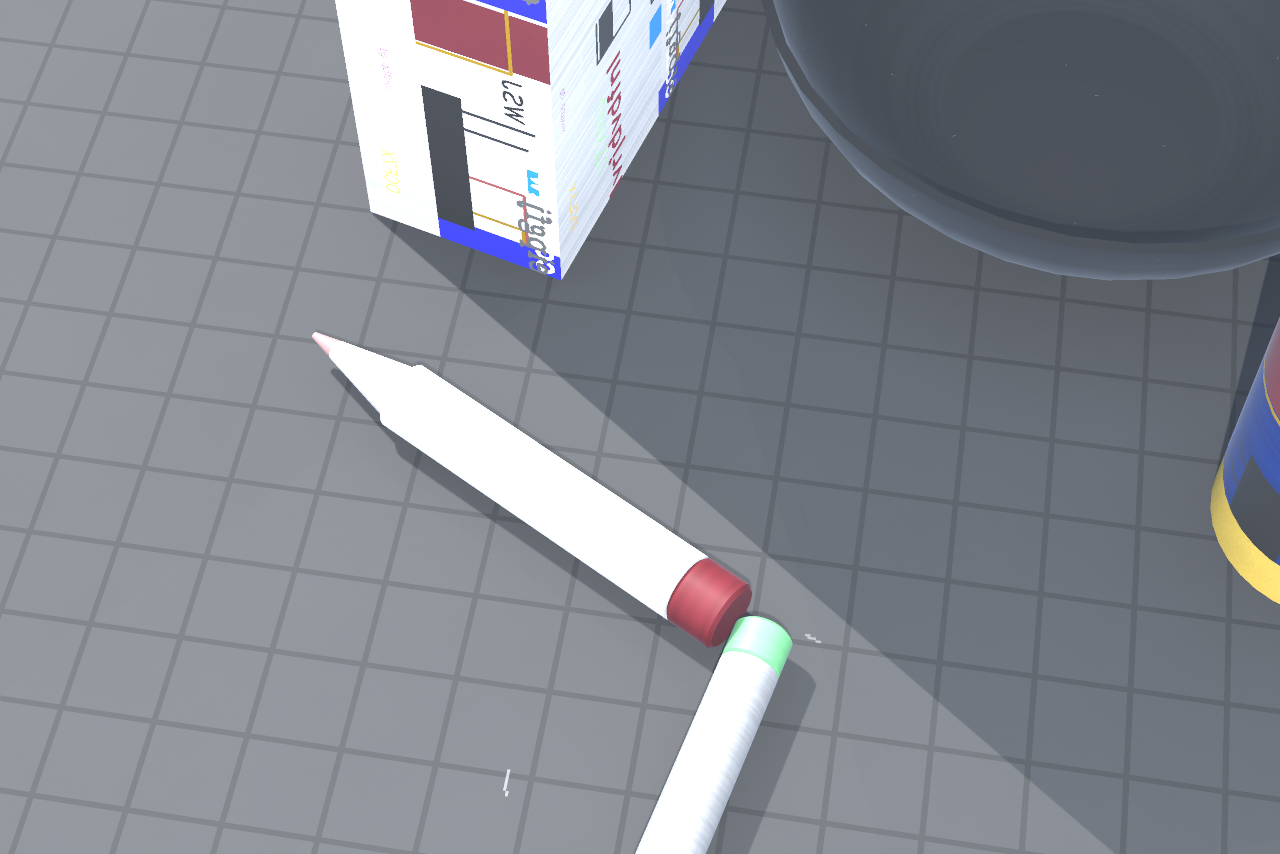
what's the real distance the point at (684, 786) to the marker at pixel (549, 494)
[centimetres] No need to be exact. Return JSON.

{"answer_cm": 8}

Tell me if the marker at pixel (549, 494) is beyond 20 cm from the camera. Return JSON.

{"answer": true}

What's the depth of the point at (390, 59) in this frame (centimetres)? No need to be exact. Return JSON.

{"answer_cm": 55}

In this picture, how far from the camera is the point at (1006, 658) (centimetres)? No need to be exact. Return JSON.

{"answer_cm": 54}

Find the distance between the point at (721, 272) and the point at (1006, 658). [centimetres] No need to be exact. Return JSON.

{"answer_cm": 14}

